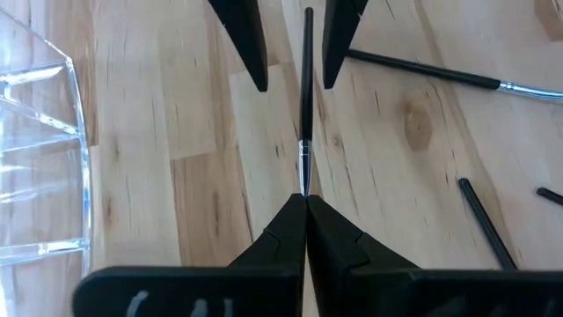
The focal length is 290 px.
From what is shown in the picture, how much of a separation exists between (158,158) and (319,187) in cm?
10.0

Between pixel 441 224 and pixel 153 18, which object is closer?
pixel 441 224

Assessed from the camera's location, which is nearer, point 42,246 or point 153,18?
point 42,246

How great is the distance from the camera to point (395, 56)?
18.2cm

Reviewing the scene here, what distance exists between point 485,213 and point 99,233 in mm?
222

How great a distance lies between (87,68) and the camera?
190mm

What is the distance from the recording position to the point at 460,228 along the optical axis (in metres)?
0.160

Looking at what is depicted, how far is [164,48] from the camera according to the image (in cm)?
19.1

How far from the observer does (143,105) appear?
7.22 inches

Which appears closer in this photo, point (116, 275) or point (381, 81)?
point (116, 275)

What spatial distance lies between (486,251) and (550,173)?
0.060 meters

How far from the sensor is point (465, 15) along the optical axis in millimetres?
186

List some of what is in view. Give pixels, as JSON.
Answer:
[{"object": "thin black-handled brush", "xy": [307, 79]}]

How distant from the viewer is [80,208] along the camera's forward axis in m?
0.171

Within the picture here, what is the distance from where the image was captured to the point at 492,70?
178 mm

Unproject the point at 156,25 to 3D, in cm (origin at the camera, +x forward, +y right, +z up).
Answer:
(19.5, -8.8, 9.3)

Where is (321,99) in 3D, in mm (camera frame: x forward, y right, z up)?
(179, 24, 38)

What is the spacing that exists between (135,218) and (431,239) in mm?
172
